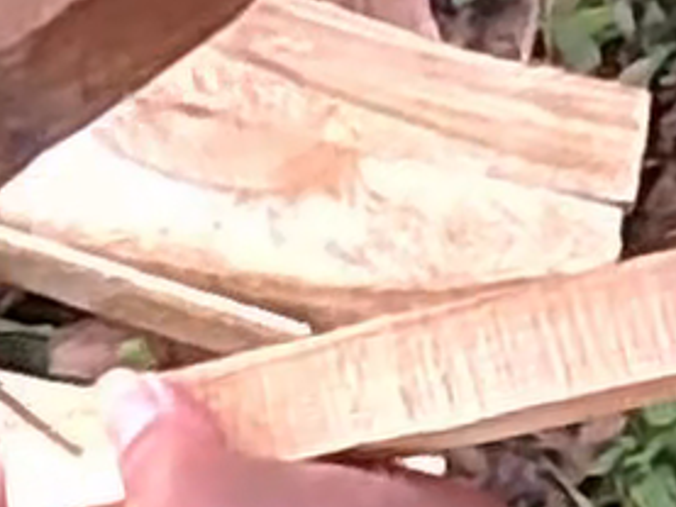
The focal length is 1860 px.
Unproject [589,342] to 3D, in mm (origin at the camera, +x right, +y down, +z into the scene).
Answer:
(49, 17, 361)

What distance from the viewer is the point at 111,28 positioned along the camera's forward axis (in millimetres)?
280

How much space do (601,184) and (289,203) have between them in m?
0.109

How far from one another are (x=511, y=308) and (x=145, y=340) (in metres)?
0.289

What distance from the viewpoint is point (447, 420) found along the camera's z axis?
0.357 meters

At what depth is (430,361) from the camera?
1.187ft

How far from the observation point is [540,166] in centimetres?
65.0

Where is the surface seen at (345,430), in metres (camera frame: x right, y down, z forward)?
(0.001, 0.034, 0.357)

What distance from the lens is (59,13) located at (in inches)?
10.62

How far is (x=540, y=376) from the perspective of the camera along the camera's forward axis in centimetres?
36.0

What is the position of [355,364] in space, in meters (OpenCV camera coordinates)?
(0.003, 0.022, 0.362)

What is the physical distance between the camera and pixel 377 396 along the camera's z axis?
359mm

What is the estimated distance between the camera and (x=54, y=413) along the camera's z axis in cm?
36.3

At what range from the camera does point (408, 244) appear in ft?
2.089
